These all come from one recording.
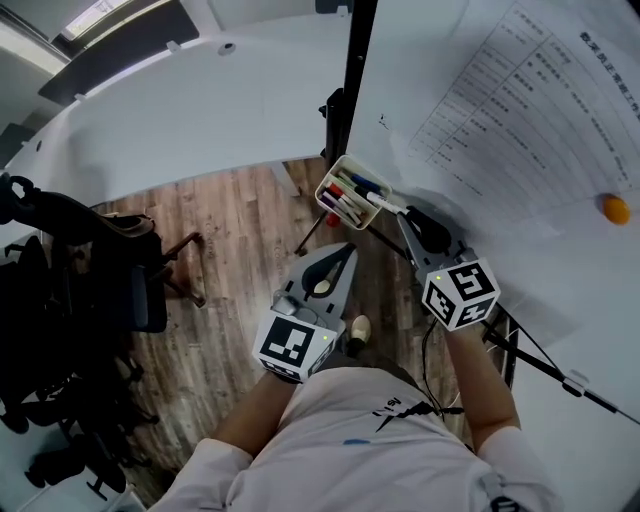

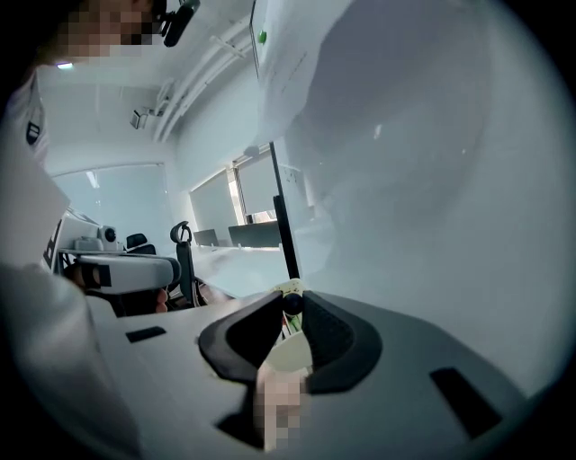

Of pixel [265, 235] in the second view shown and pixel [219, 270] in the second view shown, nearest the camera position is pixel [219, 270] in the second view shown.
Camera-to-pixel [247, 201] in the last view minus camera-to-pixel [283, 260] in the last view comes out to 63.5 centimeters.
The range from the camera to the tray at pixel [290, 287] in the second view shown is 25.9 centimeters.
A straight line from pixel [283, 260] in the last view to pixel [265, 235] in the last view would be 37.2 centimeters long.
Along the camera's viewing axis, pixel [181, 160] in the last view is 185.1 centimeters out.
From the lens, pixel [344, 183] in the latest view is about 9.7 centimeters away.
